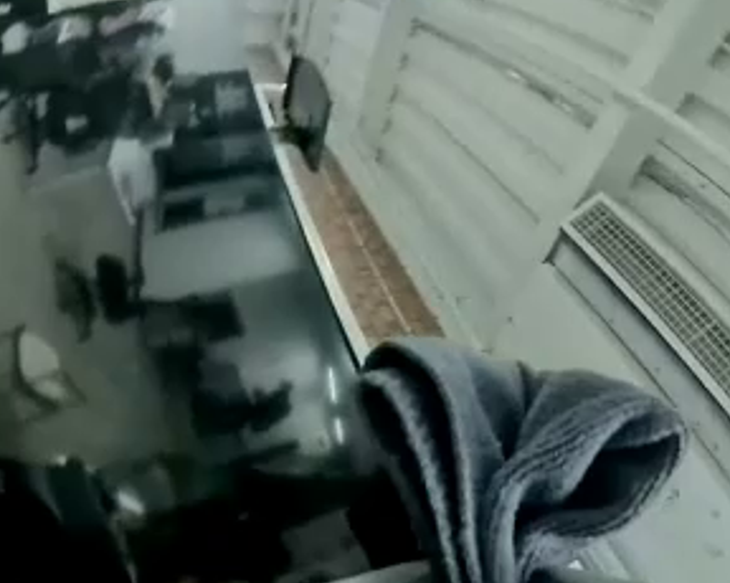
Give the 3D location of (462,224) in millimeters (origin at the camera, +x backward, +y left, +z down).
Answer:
(-2083, -516, -379)

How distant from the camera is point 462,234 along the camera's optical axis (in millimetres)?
2090

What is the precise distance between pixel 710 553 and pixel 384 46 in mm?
3157

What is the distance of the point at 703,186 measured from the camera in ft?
2.875

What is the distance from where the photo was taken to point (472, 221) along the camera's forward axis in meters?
1.993

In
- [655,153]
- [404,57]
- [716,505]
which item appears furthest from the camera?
[404,57]

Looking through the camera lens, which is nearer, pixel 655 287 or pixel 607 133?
pixel 655 287

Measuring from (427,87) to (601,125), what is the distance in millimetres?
1575

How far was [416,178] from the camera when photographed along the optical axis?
8.249 ft

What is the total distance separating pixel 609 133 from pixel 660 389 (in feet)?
2.530

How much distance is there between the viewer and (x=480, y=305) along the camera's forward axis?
1.972m

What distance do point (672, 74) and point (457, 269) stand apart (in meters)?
1.464

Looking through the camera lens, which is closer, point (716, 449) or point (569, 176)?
point (716, 449)

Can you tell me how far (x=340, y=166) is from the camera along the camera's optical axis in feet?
8.843

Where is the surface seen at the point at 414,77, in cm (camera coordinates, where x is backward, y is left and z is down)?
(-249.3, -26.0, -142.6)

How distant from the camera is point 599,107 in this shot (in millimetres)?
1225

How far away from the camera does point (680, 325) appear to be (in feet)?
2.436

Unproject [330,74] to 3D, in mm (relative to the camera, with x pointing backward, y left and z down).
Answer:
(-4020, 436, -2252)

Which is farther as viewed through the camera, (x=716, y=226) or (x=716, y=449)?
(x=716, y=226)

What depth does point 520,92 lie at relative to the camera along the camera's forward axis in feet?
5.269

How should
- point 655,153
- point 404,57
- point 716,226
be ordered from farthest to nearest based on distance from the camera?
1. point 404,57
2. point 655,153
3. point 716,226

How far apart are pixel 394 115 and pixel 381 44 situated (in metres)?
0.492

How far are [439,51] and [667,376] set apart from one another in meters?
2.213
